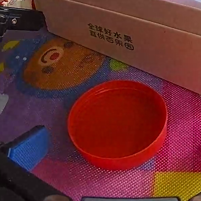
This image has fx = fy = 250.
1. Quick check: width of the red plastic lid near 117,124? A rough figure will do.
6 cm
2. From where this photo was taken, how far away is the open cardboard box near 161,38? A rough figure will do.
18 cm
